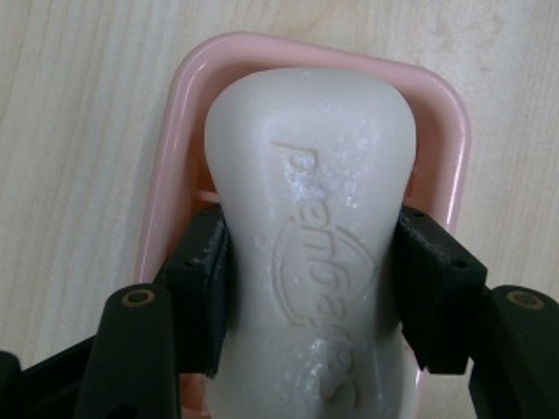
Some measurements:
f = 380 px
farther item, point 493,240 vs point 220,377 = point 493,240
depth at the embossed white soap bar at 310,217 (mm) = 73
point 35,175/point 348,89 closer to camera = point 348,89
viewer distance to point 343,269 (mm) = 73
